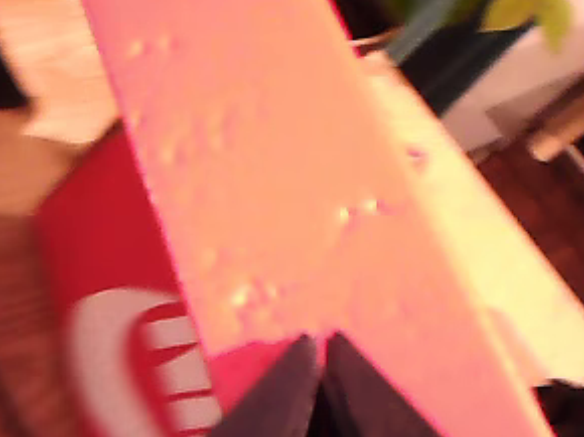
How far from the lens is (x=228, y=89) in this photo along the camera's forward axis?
5.56 inches

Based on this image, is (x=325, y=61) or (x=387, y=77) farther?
(x=387, y=77)

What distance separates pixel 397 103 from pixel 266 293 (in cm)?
68.3

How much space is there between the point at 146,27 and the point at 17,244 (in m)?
0.323

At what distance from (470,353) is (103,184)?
0.933 ft

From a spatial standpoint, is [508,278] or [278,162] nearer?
[278,162]

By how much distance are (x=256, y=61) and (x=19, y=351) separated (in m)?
0.310

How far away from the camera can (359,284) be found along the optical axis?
0.130m

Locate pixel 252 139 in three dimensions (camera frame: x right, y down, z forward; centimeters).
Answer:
(-0.6, -1.2, 13.8)

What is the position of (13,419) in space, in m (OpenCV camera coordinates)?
(-0.119, 0.086, 0.397)

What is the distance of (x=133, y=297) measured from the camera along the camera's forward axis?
1.211 feet

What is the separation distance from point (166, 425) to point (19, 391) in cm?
8.7

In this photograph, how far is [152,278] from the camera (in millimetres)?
359

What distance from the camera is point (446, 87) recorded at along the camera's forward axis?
186.1 cm

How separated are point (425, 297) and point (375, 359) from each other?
0.011 m

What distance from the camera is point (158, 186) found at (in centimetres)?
13.7

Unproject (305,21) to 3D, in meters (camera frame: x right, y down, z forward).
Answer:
(0.002, -0.032, 0.144)

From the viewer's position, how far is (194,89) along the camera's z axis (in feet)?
0.465

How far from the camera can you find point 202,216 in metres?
0.135

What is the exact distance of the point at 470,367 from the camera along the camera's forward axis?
125mm
